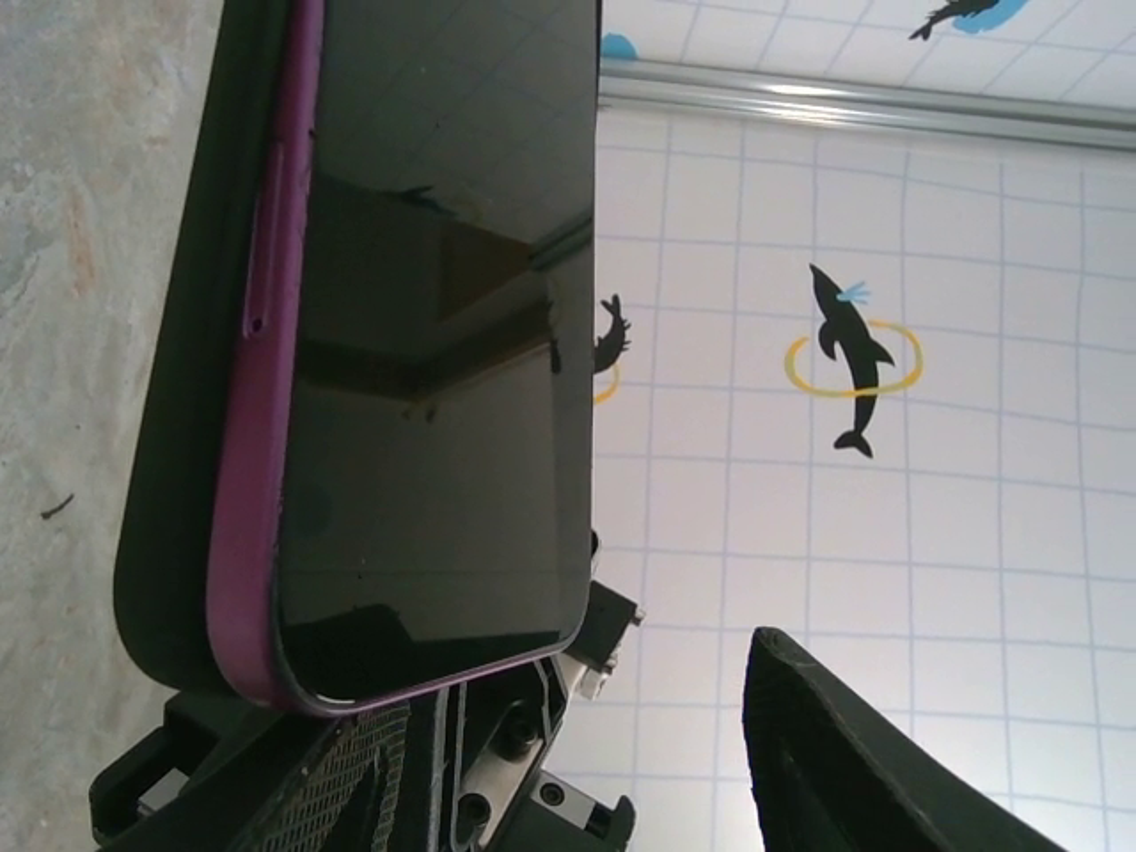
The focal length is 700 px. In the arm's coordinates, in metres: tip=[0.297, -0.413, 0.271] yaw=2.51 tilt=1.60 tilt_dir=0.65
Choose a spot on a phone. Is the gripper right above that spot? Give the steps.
Phone: at (400, 554)
Spot straight below the gripper: (537, 667)
Offset right in the image ≈ 0.029 m, ignoring height (the point only appears left of the landing spot because of the viewpoint)
Offset up in the image ≈ 0.004 m
Image right, in the arm's axes = (cos(yaw), sin(yaw)) = (cos(2.51), sin(2.51)) = (-0.807, 0.590)
Image up, in the arm's axes = (-sin(yaw), cos(yaw)) = (-0.590, -0.807)
Move = offset right * image right + offset up * image up = 0.029 * (-0.807, 0.590) + 0.004 * (-0.590, -0.807) = (-0.026, 0.014) m
New position = tip + move = (0.297, -0.413) + (-0.026, 0.014) = (0.271, -0.399) m
Length of the move = sqrt((-0.026)^2 + 0.014^2) = 0.030 m
Lined up (within 0.02 m)? 0.030 >= 0.02, so no
